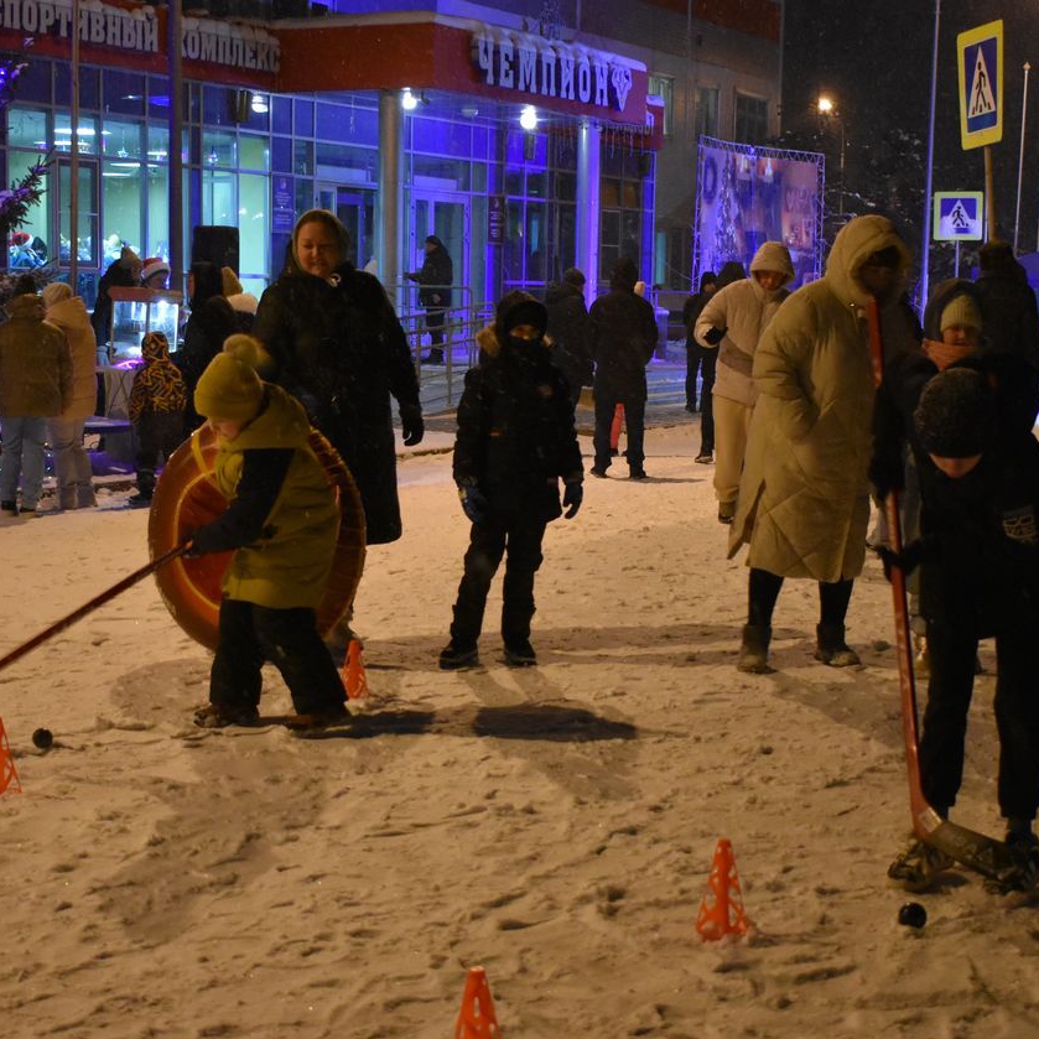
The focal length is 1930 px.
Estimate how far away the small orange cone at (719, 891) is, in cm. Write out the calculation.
Edge pixels: (719, 839), (741, 938)
Physical size ≈ 27.9 cm
Size in the image = √((741 - 719)² + (938 - 839)²) = 101 px
Distance from the camera = focal length × physical size / size in the image = 1930 × 27.9 / 101 = 533.1 cm
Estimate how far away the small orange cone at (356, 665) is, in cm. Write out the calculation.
Edge pixels: (350, 639), (359, 699)
Physical size ≈ 25.8 cm
Size in the image = √((359 - 350)² + (699 - 639)²) = 61 px
Distance from the camera = focal length × physical size / size in the image = 1930 × 25.8 / 61 = 816.3 cm
